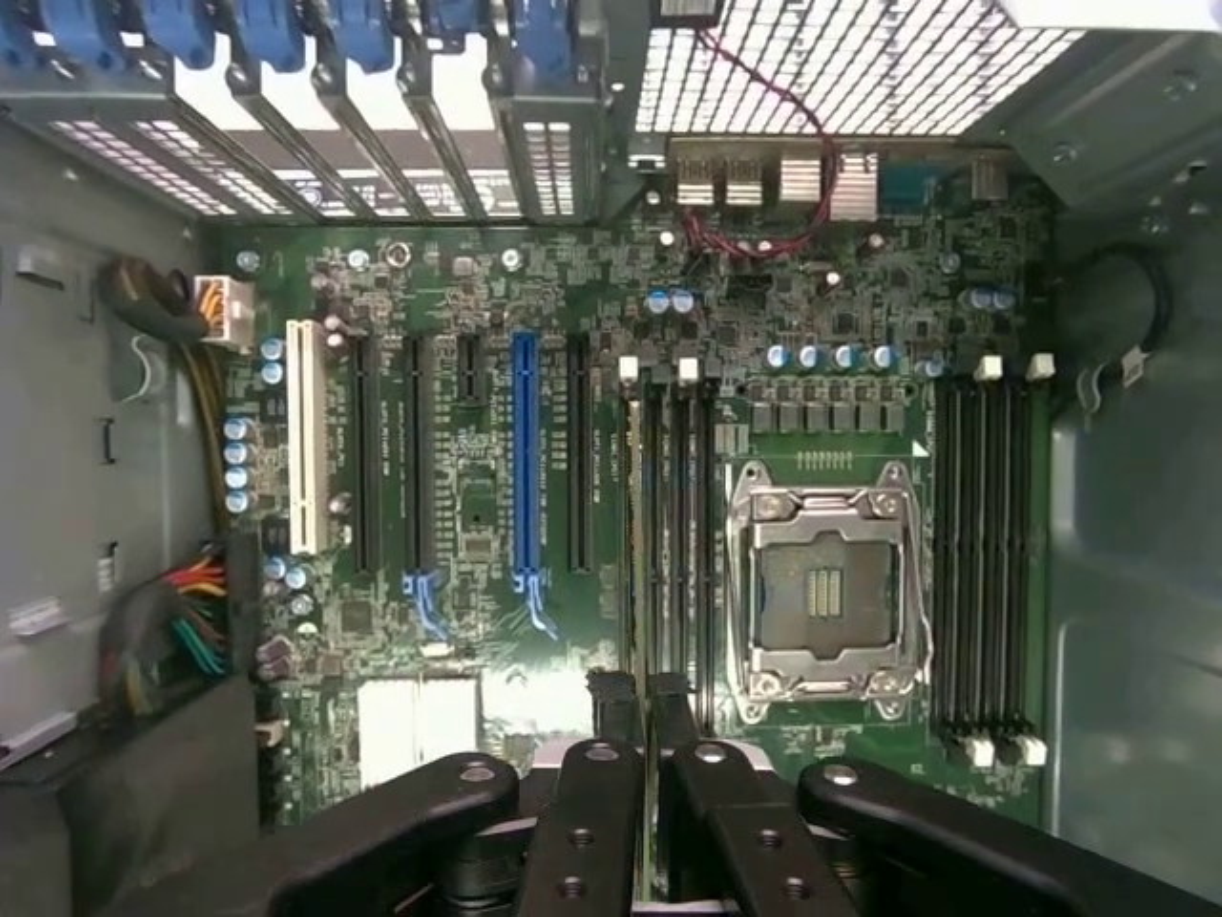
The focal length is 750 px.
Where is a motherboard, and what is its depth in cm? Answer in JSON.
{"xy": [537, 459], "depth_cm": 28.7}
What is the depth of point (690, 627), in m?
0.29
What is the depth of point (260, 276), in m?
0.28
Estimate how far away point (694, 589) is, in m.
0.29
